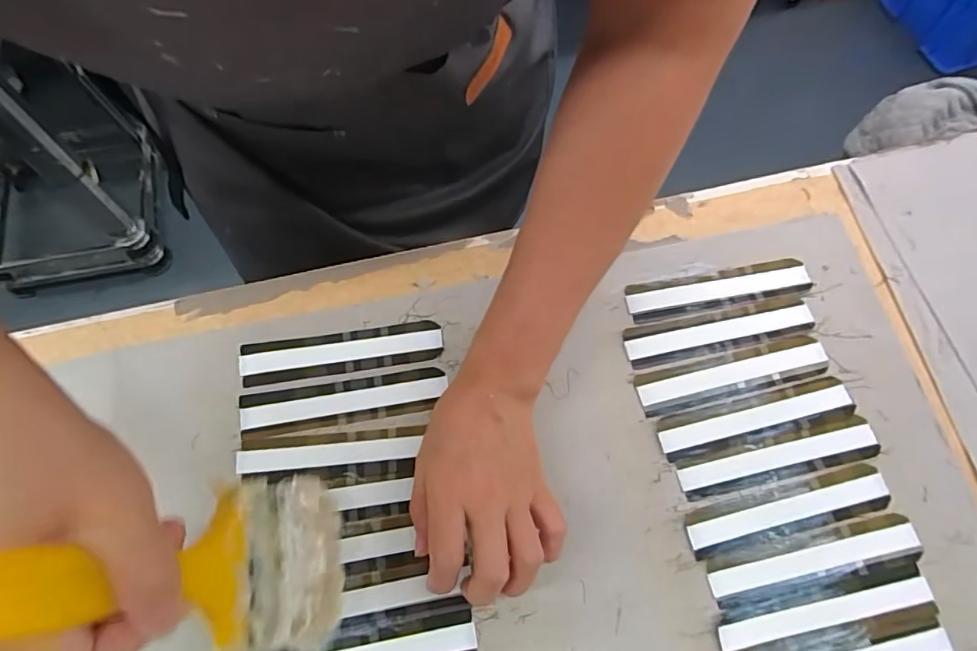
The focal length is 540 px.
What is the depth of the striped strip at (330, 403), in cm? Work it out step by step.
Edge pixels: (240, 421), (445, 386)
Real span ~ 14.5 cm
Span in pixels = sqrt((445 - 240)**2 + (421 - 386)**2) = 208 px
Depth = focal length * real span / span in pixels = 540 * 14.5 / 208 = 37.6 cm
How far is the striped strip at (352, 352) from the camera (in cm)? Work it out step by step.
Edge pixels: (238, 366), (441, 330)
Real span ~ 14.9 cm
Span in pixels = sqrt((441 - 238)**2 + (366 - 330)**2) = 206 px
Depth = focal length * real span / span in pixels = 540 * 14.9 / 206 = 39.1 cm
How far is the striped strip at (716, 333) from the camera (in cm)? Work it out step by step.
Edge pixels: (627, 357), (804, 319)
Real span ~ 13.6 cm
Span in pixels = sqrt((804 - 627)**2 + (357 - 319)**2) = 181 px
Depth = focal length * real span / span in pixels = 540 * 13.6 / 181 = 40.6 cm
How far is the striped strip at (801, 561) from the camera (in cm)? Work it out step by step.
Edge pixels: (711, 587), (917, 536)
Real span ~ 13.9 cm
Span in pixels = sqrt((917 - 711)**2 + (587 - 536)**2) = 212 px
Depth = focal length * real span / span in pixels = 540 * 13.9 / 212 = 35.4 cm
